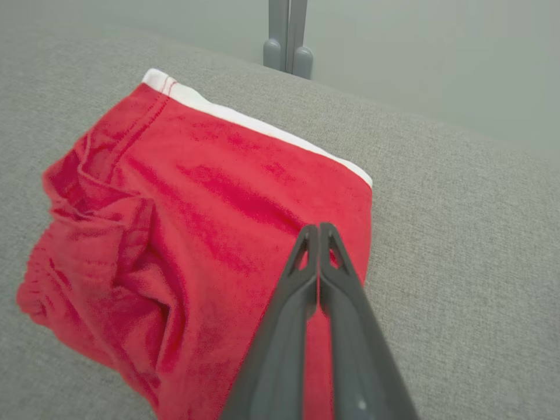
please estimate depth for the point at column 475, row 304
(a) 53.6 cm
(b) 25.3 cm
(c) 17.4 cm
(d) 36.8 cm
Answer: c
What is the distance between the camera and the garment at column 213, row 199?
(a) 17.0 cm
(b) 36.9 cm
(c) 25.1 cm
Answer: a
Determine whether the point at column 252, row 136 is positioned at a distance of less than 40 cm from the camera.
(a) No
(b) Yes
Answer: b
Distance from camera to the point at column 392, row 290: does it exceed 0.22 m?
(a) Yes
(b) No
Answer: b
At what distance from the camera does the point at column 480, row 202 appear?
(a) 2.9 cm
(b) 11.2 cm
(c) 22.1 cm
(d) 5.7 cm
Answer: c
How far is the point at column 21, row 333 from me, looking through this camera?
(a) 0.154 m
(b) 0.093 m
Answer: a
